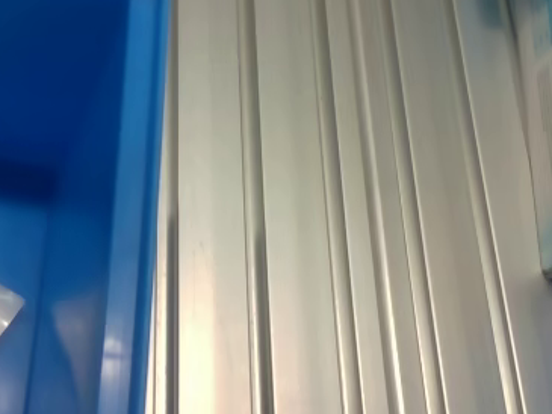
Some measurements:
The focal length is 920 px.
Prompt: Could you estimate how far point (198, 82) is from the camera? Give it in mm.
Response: approx. 425 millimetres

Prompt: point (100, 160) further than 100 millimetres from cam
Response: yes

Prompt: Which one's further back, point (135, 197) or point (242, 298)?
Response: point (242, 298)

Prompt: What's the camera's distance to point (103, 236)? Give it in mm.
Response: approx. 252 millimetres

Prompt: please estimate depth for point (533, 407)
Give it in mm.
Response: approx. 425 millimetres

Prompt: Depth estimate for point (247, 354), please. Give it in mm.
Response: approx. 377 millimetres

